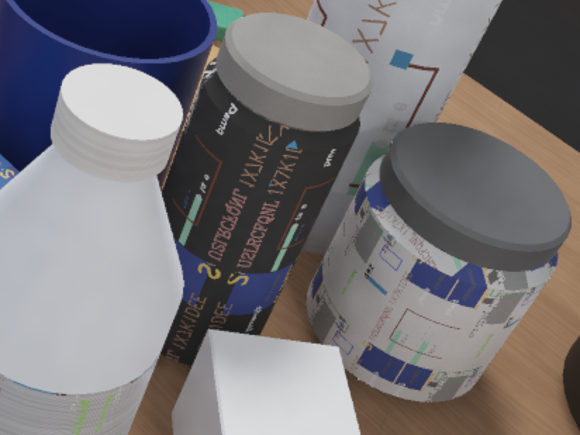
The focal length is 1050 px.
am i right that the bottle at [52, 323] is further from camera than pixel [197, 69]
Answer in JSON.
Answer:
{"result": false}
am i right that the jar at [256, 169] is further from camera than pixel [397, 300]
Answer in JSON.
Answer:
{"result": false}
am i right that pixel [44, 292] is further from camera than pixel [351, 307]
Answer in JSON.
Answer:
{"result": false}
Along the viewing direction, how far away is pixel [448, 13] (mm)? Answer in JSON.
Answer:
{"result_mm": 445}
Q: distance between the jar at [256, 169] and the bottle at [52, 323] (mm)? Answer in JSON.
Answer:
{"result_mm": 131}
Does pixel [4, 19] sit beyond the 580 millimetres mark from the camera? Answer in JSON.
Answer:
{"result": false}
